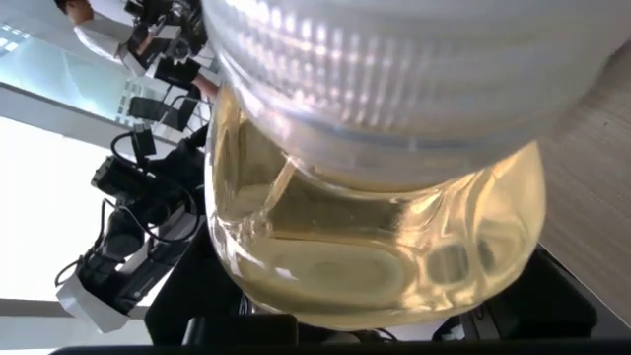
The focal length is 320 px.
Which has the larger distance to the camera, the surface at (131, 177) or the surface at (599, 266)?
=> surface at (131, 177)
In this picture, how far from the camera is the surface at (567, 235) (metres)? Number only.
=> 0.324
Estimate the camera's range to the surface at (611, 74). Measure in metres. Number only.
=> 0.340
